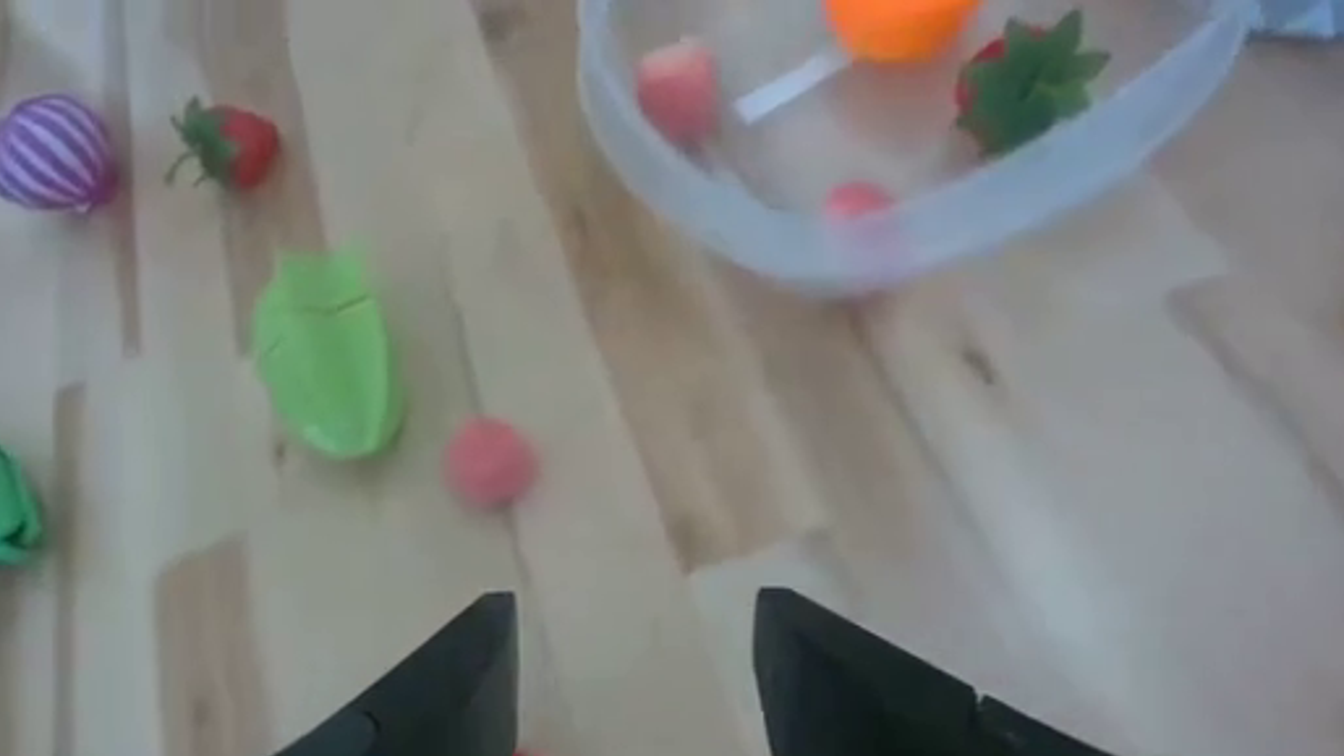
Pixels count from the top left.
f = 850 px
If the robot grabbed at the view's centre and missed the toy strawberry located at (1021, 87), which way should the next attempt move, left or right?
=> right
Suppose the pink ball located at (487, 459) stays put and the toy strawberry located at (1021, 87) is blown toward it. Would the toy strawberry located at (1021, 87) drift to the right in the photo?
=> no
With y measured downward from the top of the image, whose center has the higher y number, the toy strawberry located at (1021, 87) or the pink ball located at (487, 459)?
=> the pink ball
